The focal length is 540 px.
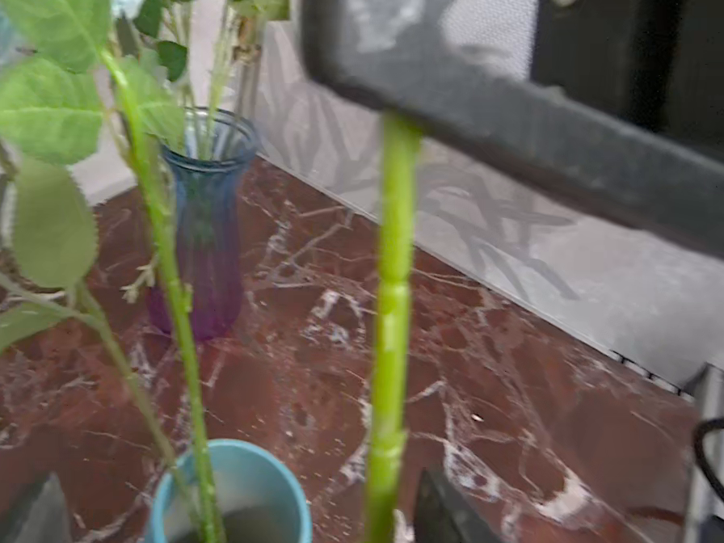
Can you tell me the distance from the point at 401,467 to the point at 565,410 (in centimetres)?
20.7

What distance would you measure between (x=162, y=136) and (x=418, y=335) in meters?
0.514

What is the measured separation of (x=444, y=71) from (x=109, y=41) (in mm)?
148

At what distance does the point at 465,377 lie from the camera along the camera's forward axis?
659 mm

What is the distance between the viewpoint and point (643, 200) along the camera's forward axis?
8.6 cm

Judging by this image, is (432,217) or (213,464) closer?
(213,464)

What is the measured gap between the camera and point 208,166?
447 millimetres

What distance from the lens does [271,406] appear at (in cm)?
55.8

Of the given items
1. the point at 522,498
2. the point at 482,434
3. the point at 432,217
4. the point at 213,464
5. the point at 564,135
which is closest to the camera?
the point at 564,135

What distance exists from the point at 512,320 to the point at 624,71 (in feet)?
2.173

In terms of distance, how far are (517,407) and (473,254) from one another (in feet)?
0.881

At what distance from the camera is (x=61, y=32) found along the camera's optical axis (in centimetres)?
14.8

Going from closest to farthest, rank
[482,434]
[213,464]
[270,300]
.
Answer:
1. [213,464]
2. [482,434]
3. [270,300]

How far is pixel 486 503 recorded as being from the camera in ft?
1.825

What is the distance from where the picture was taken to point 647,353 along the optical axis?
812 mm

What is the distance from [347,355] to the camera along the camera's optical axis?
2.079 feet

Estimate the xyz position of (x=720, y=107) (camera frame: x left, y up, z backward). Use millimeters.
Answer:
(-53, 24, -95)

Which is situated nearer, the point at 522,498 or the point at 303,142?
the point at 522,498

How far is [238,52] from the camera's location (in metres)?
0.489

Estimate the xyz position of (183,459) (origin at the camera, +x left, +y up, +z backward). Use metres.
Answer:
(0.087, -0.084, -0.261)

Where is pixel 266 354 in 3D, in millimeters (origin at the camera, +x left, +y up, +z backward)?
(108, -83, -601)

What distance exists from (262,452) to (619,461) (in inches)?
18.60

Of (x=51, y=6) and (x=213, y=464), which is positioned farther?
(x=213, y=464)
